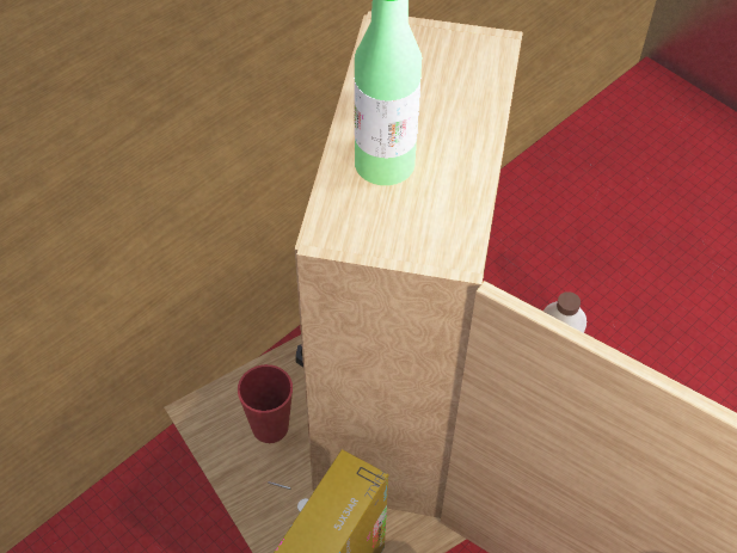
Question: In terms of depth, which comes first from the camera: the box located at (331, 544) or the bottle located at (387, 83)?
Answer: The bottle

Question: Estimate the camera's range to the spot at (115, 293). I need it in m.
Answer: About 2.4 m

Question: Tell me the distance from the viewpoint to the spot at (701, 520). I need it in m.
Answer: About 1.0 m

